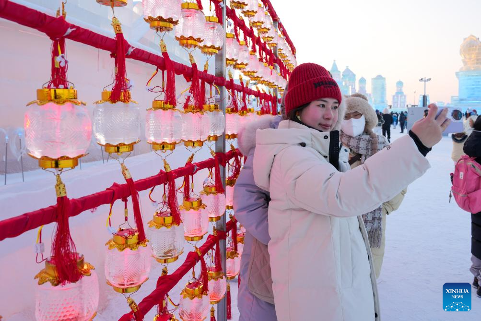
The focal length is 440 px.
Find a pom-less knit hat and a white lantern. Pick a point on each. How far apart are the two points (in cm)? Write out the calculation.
Pom-less knit hat: pixel (310, 86), depth ≈ 184.3 cm
White lantern: pixel (57, 128), depth ≈ 118.5 cm
Gap across the image ≈ 80.9 cm
Depth gap = 184.3 − 118.5 = 65.8 cm
Total distance = √(gap across the image² + depth gap²) = √(80.9² + 65.8²) = 104.3 cm
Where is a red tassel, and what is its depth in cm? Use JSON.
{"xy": [120, 67], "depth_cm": 146.3}
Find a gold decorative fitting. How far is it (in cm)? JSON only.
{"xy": [53, 275], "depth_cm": 124.3}
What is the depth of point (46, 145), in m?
1.19
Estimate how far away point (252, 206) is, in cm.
199.6
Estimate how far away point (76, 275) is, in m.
1.26
